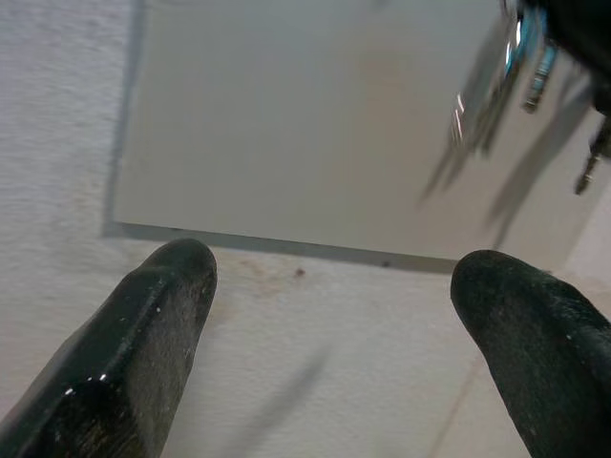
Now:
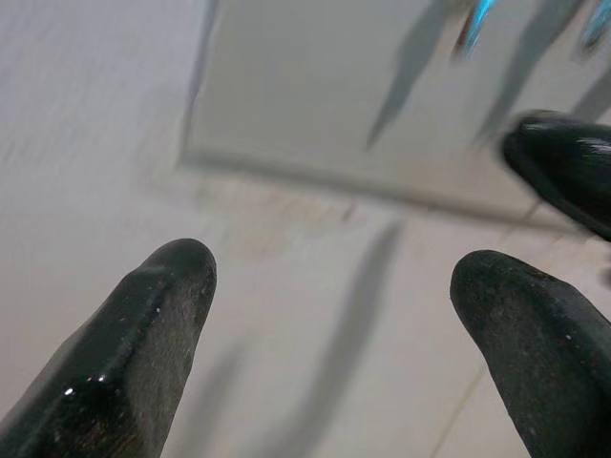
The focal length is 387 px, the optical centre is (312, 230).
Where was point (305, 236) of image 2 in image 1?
[254, 297]
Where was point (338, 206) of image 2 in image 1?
[288, 265]
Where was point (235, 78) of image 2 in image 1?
[163, 139]
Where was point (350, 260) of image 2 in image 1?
[305, 318]
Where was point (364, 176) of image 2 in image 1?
[314, 234]
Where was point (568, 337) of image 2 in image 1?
on the gripper
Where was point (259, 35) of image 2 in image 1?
[188, 93]
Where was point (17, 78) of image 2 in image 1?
out of view
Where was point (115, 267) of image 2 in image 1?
[31, 348]
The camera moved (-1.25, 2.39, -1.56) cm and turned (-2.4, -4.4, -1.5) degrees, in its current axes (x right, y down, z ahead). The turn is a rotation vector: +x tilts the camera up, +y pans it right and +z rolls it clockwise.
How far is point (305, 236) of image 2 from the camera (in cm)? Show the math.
Match in image 1: (254, 297)
Lens distortion: small
With the camera's turn undone = (254, 297) rotated by (2.4, 4.4, 1.5) degrees = (283, 279)
Shift in y = 279 − 236 = 43 px
Pixels from centre = 279 − 230 = 49 px
Depth = (focal length × move down − pixels from centre × move ahead) / shift = (387 × 2.39 − 49 × (-1.56)) / 43 = (924.93 − (-76.44)) / 43 = 1001.37 / 43 = 23.3 cm
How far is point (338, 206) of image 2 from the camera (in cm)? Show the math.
Match in image 1: (288, 265)
Lens distortion: small
With the camera's turn undone = (288, 265) rotated by (2.4, 4.4, 1.5) degrees = (317, 248)
Shift in y = 248 − 206 = 42 px
Pixels from centre = 248 − 230 = 18 px
Depth = (focal length × move down − pixels from centre × move ahead) / shift = (387 × 2.39 − 18 × (-1.56)) / 42 = (924.93 − (-28.08)) / 42 = 953.01 / 42 = 22.7 cm
